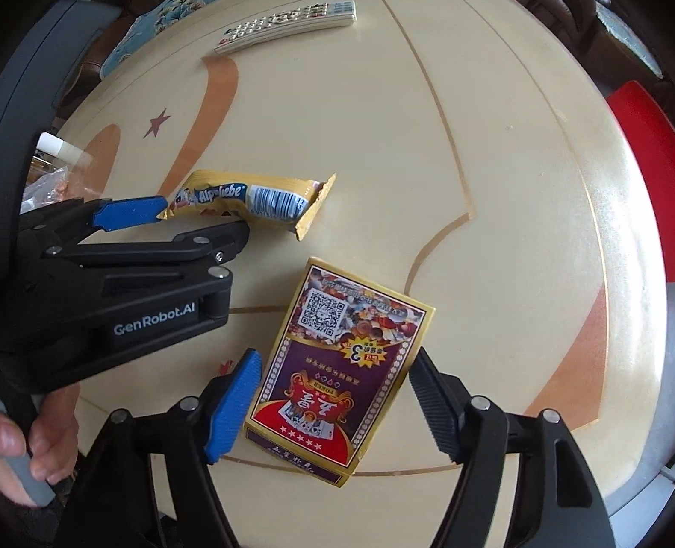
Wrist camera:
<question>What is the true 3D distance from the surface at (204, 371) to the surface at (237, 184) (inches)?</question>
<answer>4.5 in</answer>
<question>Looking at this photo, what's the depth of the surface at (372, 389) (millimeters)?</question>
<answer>102 mm</answer>
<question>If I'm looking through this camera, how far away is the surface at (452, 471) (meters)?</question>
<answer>0.109 m</answer>
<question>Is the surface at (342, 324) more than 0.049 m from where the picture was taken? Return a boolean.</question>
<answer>true</answer>
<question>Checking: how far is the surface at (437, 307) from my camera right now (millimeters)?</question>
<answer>124 mm</answer>
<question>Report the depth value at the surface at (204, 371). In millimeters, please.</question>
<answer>142 mm</answer>
